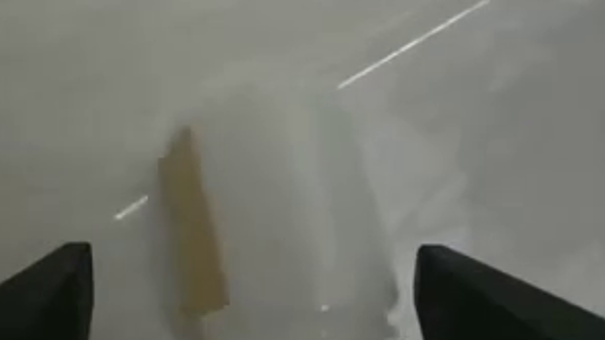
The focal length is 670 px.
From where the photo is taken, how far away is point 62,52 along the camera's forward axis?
13.3 centimetres

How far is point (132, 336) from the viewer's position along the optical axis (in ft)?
0.40

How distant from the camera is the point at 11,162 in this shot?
123 mm

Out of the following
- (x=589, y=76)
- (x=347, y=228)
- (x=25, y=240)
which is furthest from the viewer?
(x=589, y=76)

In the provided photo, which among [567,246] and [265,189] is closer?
[265,189]

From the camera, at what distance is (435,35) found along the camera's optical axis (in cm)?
16.7

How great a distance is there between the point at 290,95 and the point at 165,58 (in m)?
0.03

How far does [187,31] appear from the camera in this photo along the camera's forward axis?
0.474 feet

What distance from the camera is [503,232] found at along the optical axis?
156 millimetres

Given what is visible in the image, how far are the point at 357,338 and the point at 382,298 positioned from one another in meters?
0.01

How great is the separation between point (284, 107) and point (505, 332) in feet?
0.24

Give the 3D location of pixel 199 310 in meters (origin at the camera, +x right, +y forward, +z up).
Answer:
(-0.020, 0.127, -0.027)

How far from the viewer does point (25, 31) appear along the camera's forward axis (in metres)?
0.13

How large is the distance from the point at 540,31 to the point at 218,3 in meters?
0.08

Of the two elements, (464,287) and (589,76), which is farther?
(589,76)

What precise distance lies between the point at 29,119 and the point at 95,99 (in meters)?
0.01

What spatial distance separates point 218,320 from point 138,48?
6.0cm

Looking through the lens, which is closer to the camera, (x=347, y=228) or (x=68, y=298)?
(x=68, y=298)

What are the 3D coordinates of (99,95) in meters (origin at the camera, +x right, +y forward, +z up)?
(-0.042, 0.133, 0.016)

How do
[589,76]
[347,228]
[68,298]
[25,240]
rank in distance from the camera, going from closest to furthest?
[68,298] → [25,240] → [347,228] → [589,76]

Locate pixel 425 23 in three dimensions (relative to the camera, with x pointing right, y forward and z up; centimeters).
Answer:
(2.9, 16.7, 3.6)

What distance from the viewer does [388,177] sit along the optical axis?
0.15 metres

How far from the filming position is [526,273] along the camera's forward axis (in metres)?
0.15
